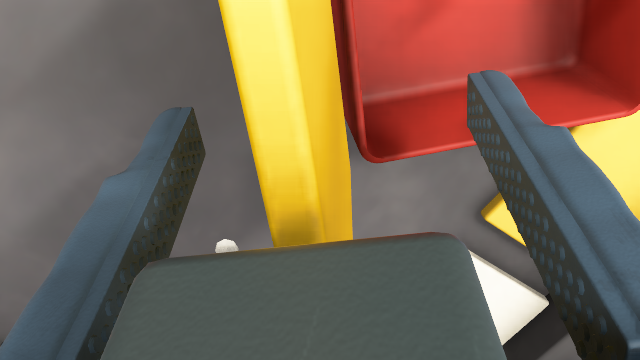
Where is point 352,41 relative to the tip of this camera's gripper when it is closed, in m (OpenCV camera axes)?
(0.007, -0.025, 0.010)

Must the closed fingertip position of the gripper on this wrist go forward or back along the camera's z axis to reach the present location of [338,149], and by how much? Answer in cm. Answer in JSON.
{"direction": "back", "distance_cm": 3.2}

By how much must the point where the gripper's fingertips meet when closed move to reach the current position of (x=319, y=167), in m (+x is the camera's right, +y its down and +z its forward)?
(-0.003, 0.018, -0.086)

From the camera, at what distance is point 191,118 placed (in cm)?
16.2

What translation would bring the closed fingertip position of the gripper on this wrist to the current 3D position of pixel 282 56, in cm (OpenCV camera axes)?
(-0.8, 0.5, -10.3)

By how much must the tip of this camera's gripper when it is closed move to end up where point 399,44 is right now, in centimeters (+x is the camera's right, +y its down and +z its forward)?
(3.0, -3.7, 6.2)

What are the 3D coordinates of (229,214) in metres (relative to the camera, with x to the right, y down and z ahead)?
(-0.043, 0.016, 0.265)

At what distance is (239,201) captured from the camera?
262mm

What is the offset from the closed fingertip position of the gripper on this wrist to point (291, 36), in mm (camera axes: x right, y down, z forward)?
(-7, 3, -103)

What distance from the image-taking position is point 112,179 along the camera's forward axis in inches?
5.21

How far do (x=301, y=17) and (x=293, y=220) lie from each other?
2.8 cm

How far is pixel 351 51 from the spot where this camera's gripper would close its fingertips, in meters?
0.026

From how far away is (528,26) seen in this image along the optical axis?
0.767 ft

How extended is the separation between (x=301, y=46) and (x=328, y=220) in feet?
0.095

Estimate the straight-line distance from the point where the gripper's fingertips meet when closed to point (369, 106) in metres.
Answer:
0.074

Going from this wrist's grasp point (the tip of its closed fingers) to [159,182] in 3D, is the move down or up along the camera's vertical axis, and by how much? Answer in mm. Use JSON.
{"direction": "down", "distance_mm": 20}

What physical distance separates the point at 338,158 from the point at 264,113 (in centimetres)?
6.4

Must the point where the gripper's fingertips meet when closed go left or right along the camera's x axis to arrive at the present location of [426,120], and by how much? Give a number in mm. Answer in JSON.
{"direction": "right", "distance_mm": 39}

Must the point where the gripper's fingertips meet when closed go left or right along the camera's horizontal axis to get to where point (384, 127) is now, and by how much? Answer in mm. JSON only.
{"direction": "right", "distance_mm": 22}

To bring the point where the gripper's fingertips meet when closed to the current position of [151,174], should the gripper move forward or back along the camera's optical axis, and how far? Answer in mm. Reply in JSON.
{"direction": "back", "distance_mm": 34}
